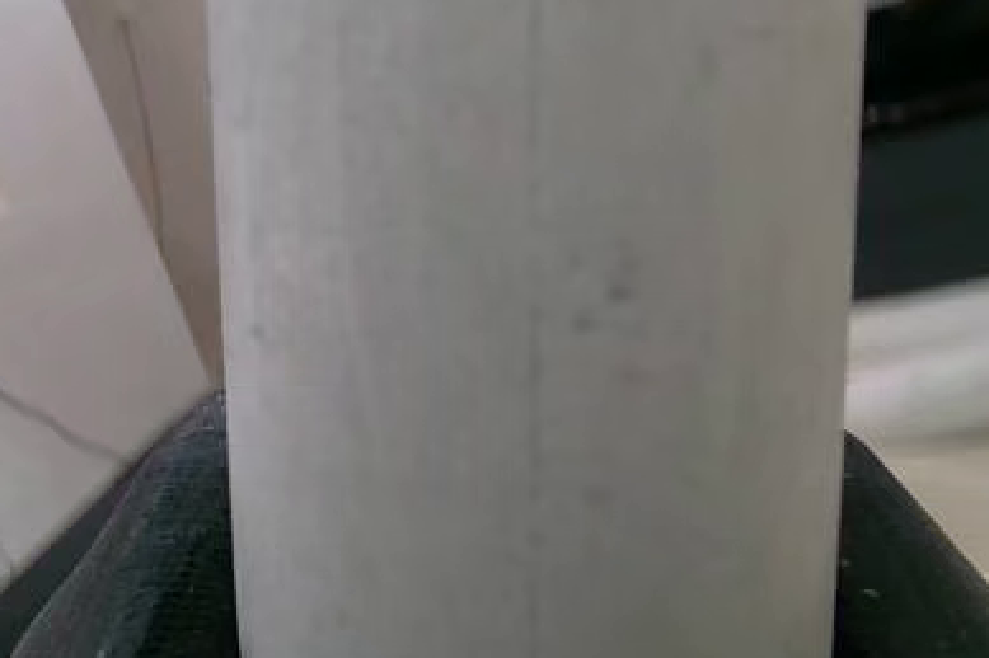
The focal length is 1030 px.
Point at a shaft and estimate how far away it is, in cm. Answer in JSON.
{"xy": [535, 306], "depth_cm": 5.4}
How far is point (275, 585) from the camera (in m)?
0.060
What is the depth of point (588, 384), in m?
0.054
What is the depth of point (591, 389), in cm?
5.4
